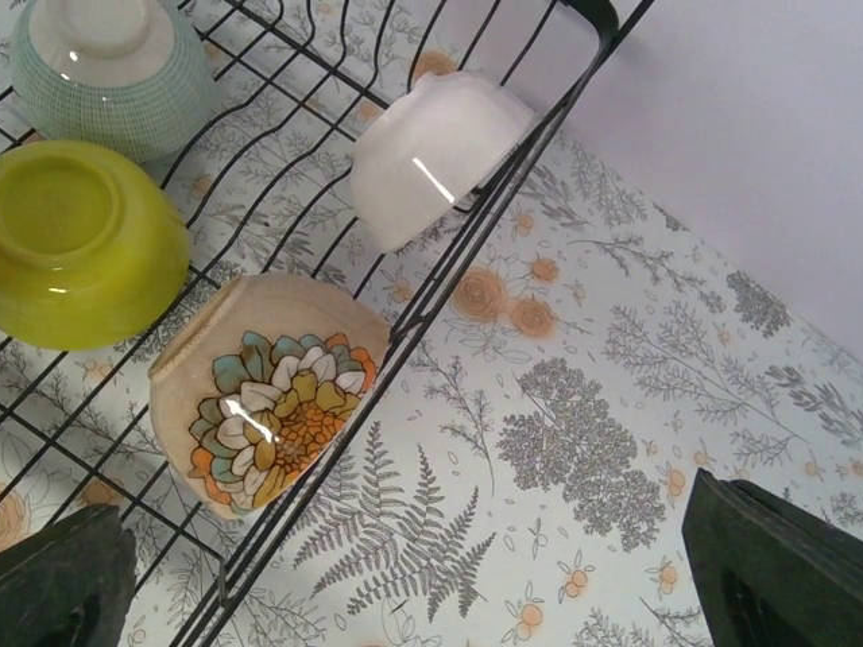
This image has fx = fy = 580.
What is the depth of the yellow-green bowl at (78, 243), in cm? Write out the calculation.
Physical span ≈ 10.4 cm
Edges: (76, 349), (92, 143)
Span in pixels = √((92 - 76)² + (349 - 143)²) = 207 px
Distance from the camera = focal length × physical span / span in pixels = 580 × 10.4 / 207 = 29.1 cm
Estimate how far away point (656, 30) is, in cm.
34.9
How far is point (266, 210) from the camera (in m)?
0.374
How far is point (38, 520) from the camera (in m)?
0.294
